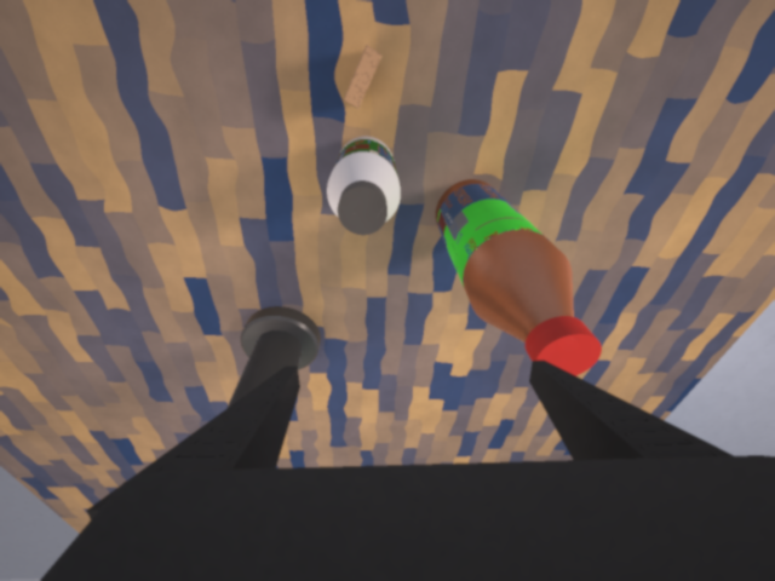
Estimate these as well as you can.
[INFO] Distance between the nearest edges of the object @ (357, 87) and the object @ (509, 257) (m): 0.103
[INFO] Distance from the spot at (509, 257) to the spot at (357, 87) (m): 0.143
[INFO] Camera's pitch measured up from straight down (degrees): 34
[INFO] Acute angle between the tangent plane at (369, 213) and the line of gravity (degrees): 90
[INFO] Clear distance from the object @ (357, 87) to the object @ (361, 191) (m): 0.024
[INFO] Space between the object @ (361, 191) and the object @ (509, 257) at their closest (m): 0.049
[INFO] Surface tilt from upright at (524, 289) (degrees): 25
